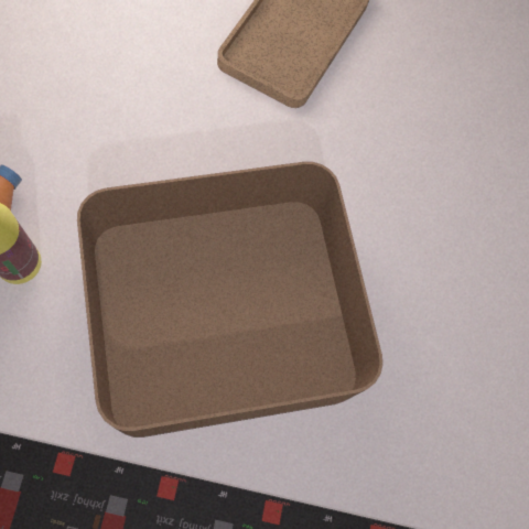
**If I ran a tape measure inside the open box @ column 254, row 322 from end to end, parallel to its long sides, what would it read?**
27.4 cm

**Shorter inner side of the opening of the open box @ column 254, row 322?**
24.5 cm

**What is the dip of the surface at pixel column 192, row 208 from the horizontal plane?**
90°

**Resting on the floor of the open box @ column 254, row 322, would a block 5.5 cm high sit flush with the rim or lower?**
yes

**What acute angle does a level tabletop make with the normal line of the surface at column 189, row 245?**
90°

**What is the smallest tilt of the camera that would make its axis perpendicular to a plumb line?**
70°

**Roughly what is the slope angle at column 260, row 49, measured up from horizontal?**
0°

